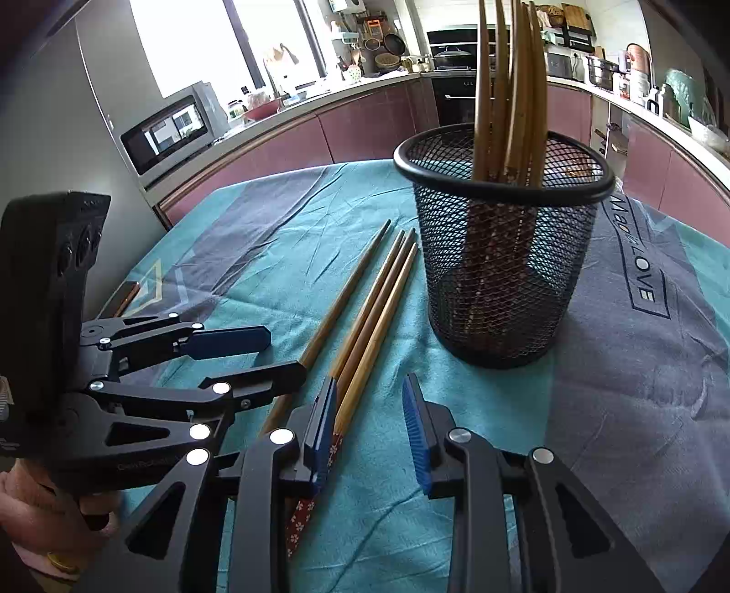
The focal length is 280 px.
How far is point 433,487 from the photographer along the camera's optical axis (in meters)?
0.066

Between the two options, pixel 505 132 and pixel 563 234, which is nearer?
pixel 563 234

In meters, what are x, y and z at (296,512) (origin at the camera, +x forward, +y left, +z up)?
(0.099, 0.032, -0.087)

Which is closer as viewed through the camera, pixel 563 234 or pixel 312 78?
pixel 563 234

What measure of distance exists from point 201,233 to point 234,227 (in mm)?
79

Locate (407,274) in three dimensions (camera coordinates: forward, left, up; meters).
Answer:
(0.184, -0.026, 0.027)

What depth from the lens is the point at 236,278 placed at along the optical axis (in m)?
0.236

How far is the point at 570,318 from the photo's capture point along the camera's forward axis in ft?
0.440

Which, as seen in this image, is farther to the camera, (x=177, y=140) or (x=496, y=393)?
(x=177, y=140)

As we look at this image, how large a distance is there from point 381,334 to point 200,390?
98 mm

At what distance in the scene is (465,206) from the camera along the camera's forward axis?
7.8 centimetres

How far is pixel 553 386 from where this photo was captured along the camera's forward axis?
114mm

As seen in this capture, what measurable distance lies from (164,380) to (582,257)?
0.277 m

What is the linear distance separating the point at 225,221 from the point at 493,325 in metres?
0.366

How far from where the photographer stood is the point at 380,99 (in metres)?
1.258

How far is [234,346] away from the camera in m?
0.160

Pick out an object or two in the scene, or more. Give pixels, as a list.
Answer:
- tablecloth (648, 292)

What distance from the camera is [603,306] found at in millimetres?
130
